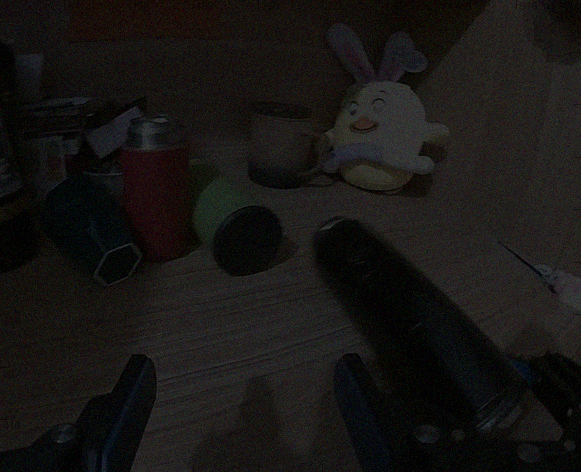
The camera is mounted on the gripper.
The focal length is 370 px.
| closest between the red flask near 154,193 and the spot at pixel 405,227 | the red flask near 154,193 |
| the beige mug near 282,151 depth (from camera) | 50 centimetres |
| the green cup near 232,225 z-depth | 29 centimetres |
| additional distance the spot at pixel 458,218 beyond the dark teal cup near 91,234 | 27 centimetres |
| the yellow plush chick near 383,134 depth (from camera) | 51 centimetres |
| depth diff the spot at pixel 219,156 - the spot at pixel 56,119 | 23 centimetres |
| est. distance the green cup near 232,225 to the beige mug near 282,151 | 23 centimetres |
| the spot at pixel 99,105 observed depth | 42 centimetres |
